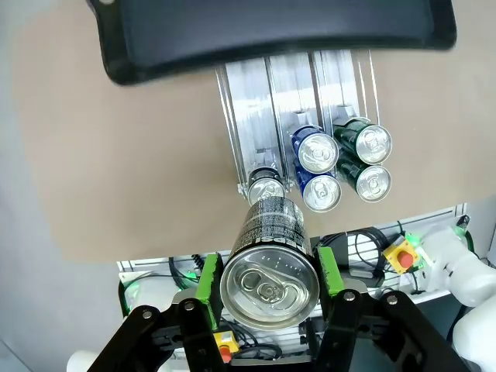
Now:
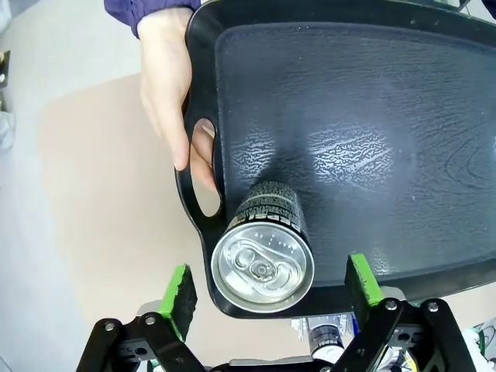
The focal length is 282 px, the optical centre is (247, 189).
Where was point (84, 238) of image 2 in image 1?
[44, 136]
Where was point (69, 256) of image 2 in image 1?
[33, 160]
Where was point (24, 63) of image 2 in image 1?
out of view
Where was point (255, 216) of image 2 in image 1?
moved
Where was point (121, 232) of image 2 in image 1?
[74, 119]
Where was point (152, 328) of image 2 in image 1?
on the gripper
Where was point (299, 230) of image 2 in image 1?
moved
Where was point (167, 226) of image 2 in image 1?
[112, 102]
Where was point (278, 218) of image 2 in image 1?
moved
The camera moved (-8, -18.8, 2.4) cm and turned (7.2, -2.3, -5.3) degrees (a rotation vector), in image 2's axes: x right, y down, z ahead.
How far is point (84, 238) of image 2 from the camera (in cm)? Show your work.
Match in image 1: (44, 136)
Lens distortion: too large to triangulate
Depth ≈ 49.3 cm
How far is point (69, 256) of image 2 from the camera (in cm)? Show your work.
Match in image 1: (33, 160)
Lens distortion: too large to triangulate
Depth ≈ 50.7 cm
